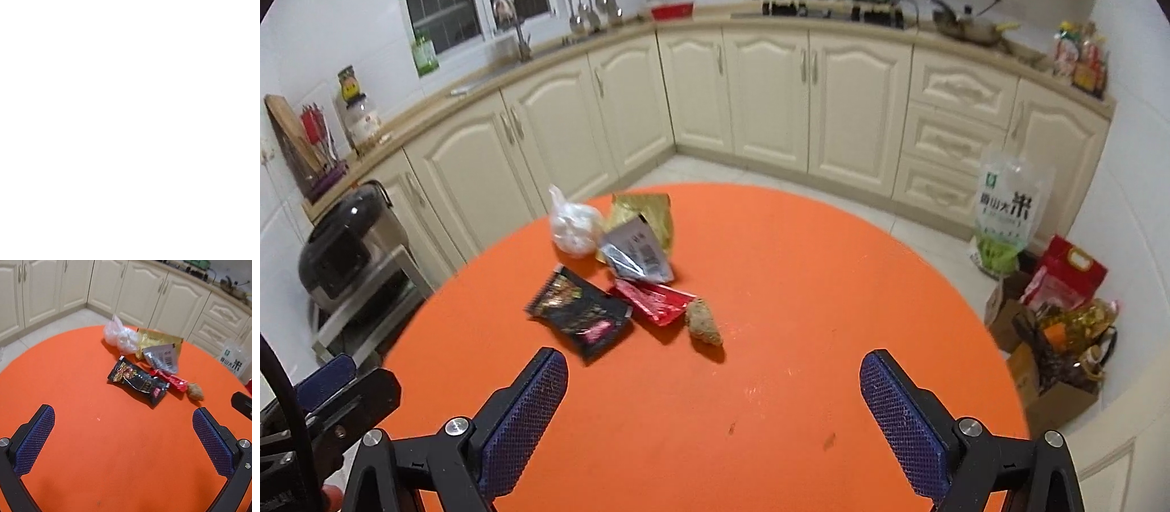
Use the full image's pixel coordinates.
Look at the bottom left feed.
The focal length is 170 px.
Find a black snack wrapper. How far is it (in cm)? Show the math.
Location: (138, 381)
Opposite edges: (113, 367), (164, 396)
Span in the image = √((164 - 113)² + (396 - 367)²) = 59 px
Physical span ≈ 10.9 cm
Distance = focal length · physical span / span in the image = 170 · 10.9 / 59 = 31.4 cm
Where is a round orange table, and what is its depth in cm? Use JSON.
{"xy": [74, 440], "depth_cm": 20.9}
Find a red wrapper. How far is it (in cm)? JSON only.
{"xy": [171, 378], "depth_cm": 33.2}
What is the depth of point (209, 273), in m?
1.47
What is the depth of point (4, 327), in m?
1.14
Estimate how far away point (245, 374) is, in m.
1.41
